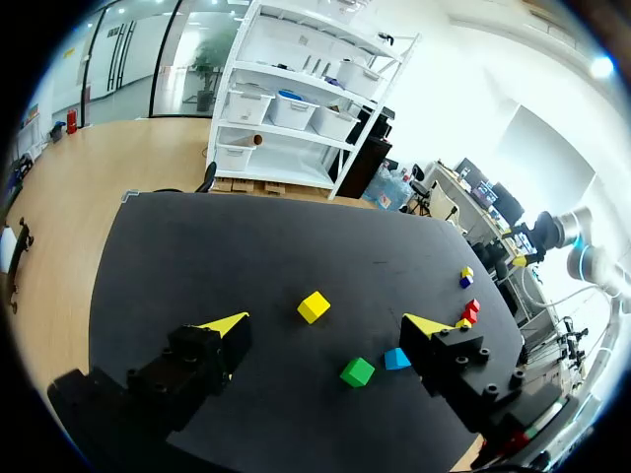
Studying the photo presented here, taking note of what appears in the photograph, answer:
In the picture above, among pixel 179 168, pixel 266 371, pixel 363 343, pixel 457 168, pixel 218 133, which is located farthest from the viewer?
pixel 457 168

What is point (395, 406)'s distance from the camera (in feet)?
0.76

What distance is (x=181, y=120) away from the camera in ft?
6.92

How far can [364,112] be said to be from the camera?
163.6 centimetres

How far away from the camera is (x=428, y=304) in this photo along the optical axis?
1.364ft

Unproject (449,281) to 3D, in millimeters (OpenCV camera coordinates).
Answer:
(359, 116, 516)

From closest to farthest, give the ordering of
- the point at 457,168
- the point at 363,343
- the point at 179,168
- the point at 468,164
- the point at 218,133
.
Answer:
the point at 363,343
the point at 218,133
the point at 179,168
the point at 468,164
the point at 457,168

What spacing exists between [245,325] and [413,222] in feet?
2.22

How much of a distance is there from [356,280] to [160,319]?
33.4cm

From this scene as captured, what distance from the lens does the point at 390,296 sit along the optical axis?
0.39 m

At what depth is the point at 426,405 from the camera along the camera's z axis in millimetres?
241

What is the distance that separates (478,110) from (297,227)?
342.5 cm

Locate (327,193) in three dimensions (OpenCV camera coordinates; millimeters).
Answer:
(29, -470, 2009)

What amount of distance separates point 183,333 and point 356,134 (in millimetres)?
1884

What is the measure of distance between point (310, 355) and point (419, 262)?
0.39m

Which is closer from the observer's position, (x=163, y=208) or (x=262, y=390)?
(x=262, y=390)

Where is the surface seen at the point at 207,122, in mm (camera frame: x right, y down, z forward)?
(-1669, -1691, 2255)

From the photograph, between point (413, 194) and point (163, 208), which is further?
point (413, 194)

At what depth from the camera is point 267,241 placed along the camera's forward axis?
359 mm

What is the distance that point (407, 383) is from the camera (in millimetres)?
265

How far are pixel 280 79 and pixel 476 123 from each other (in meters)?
2.88

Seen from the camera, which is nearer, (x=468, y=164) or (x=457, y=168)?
(x=468, y=164)

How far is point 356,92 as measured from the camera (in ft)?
3.91
